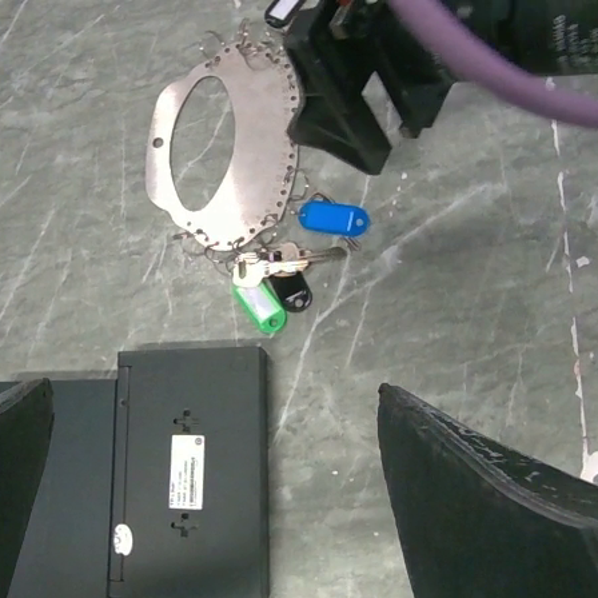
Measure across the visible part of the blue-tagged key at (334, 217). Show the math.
Real size ≈ 4.9 cm
Endpoints: (299, 212), (369, 223)
Size in the image = sqrt((369 - 299)^2 + (223 - 212)^2) = 71 px
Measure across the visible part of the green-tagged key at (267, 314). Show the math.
Real size ≈ 3.6 cm
Endpoints: (249, 287), (278, 330)
Size in the image = sqrt((278 - 249)^2 + (330 - 287)^2) = 52 px
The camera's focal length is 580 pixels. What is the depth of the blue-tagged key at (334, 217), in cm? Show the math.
Depth = focal length * real size / size in the image = 580 * 4.9 / 71 = 40.0 cm
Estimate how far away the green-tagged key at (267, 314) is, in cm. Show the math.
Depth = focal length * real size / size in the image = 580 * 3.6 / 52 = 40.2 cm
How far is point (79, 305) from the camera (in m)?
0.439
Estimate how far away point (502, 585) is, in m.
0.079
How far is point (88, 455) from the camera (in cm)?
38.5
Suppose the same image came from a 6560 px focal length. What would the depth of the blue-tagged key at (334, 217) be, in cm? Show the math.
Depth = focal length * real size / size in the image = 6560 * 4.9 / 71 = 452.7 cm
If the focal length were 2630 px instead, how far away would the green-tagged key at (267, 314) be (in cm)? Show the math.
Depth = focal length * real size / size in the image = 2630 * 3.6 / 52 = 182.1 cm
